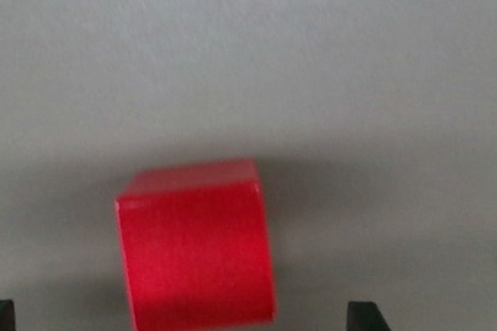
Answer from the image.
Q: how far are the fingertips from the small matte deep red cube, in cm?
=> 3.1 cm
